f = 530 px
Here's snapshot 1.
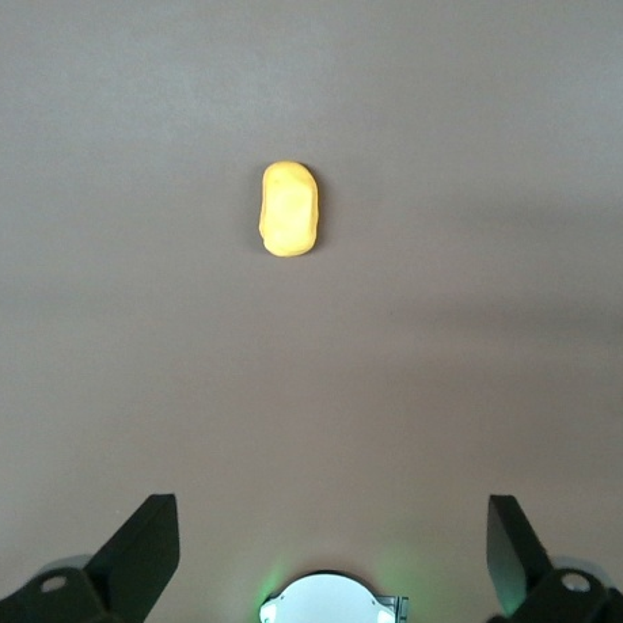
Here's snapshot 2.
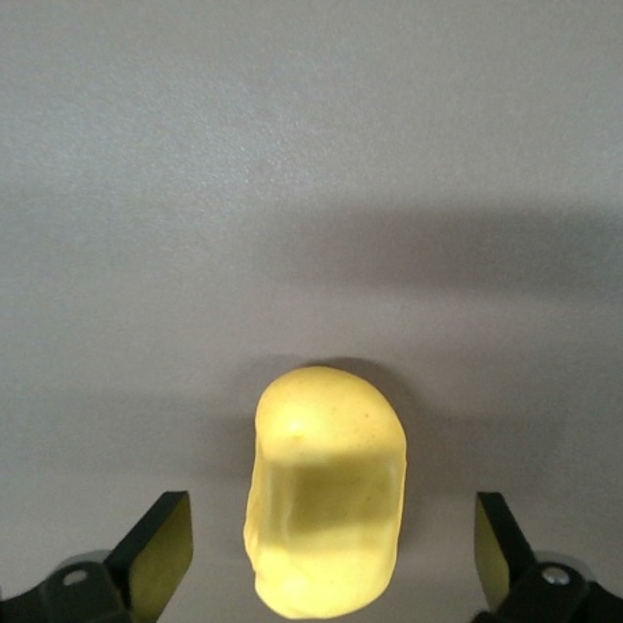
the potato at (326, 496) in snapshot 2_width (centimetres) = 4.9
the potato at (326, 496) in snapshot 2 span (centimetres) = 8.0
